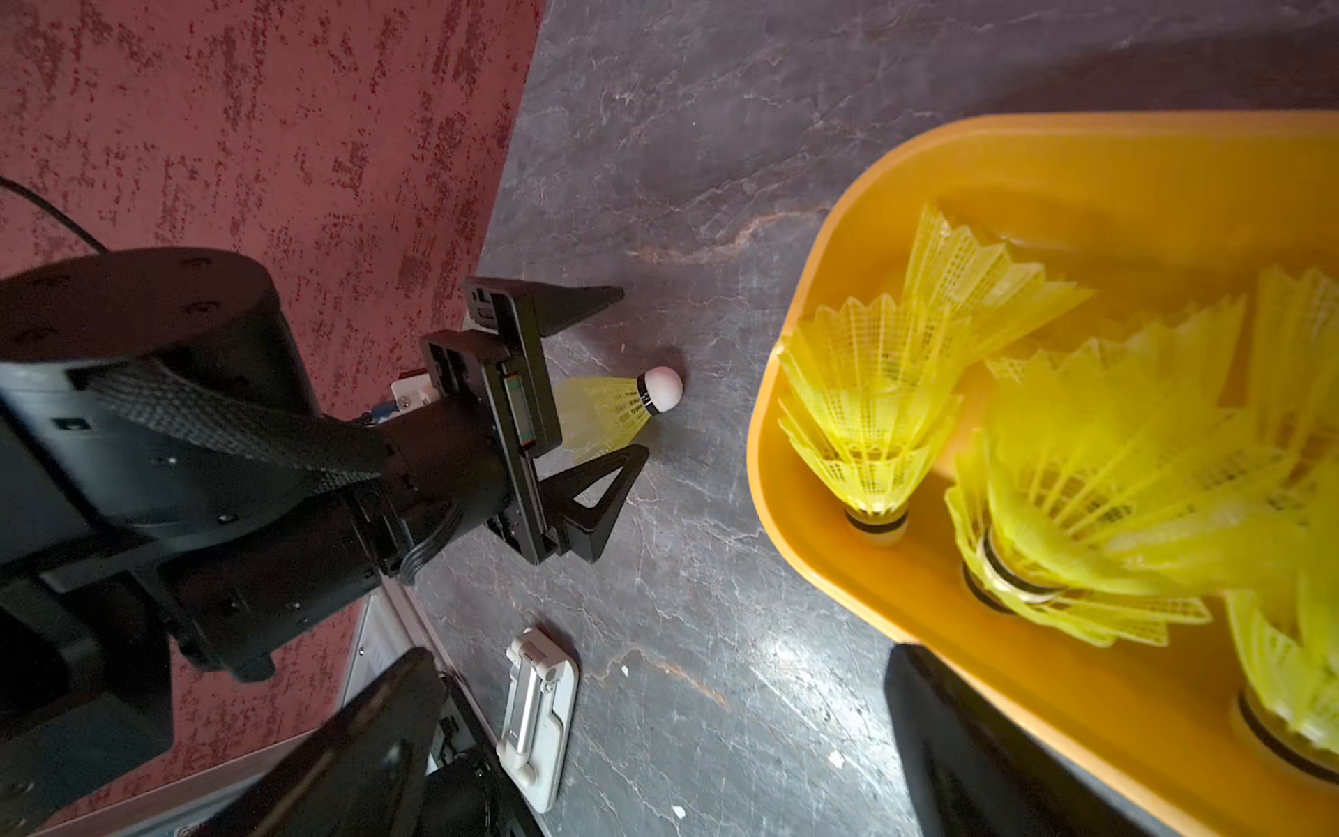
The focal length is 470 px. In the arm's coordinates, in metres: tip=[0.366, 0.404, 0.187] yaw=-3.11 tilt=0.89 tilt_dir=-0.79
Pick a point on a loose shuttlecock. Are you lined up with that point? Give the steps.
Loose shuttlecock: pixel (606, 418)
Where the gripper would land, going straight down: (845, 590)
Offset right in the image ≈ -0.158 m
Offset up in the image ≈ 0.075 m
Image right, in the arm's axes = (cos(yaw), sin(yaw)) = (cos(-3.11), sin(-3.11)) = (-1.000, -0.032)
Image up, in the arm's axes = (-sin(yaw), cos(yaw)) = (0.032, -1.000)
Move = offset right * image right + offset up * image up = -0.158 * (-1.000, -0.032) + 0.075 * (0.032, -1.000) = (0.160, -0.070) m
Goal = tip + move = (0.366, 0.404) + (0.160, -0.070) = (0.526, 0.334) m
Length of the move = sqrt(0.160^2 + (-0.070)^2) = 0.175 m
Lined up (within 0.02 m)? 0.175 >= 0.02, so no
